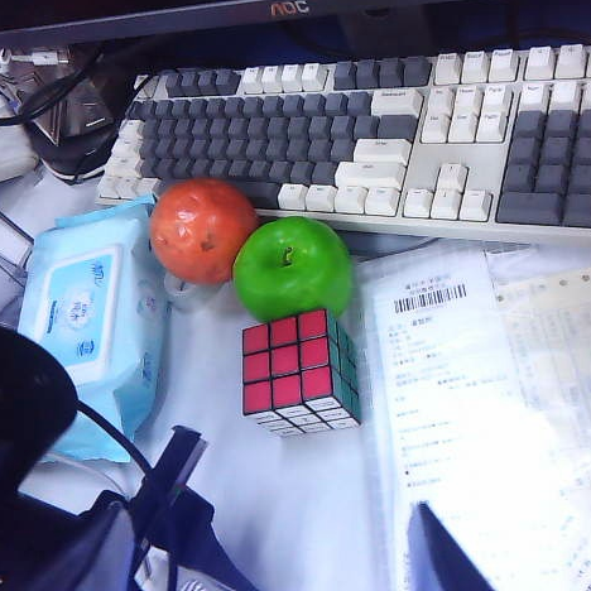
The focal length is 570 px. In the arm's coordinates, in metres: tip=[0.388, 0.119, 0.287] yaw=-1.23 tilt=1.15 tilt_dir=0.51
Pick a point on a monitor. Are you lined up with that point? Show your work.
Monitor: pixel (292, 8)
Going straight down, the gripper lands: below the picture
Offset right in the picture ≈ -0.041 m
Offset up in the picture ≈ 0.267 m
Picture right, in the arm's axes = (cos(yaw), sin(yaw)) = (cos(-1.23), sin(-1.23)) = (0.334, -0.942)
Picture up, in the arm's axes = (-sin(yaw), cos(yaw)) = (0.942, 0.334)
Move = offset right * picture right + offset up * picture up = -0.041 * (0.334, -0.942) + 0.267 * (0.942, 0.334) = (0.238, 0.128) m
Goal = tip + move = (0.388, 0.119) + (0.238, 0.128) = (0.626, 0.247) m
Distance to move = sqrt(0.238^2 + 0.128^2) = 0.270 m
Lined up (within 0.02 m)? 0.270 >= 0.02, so no
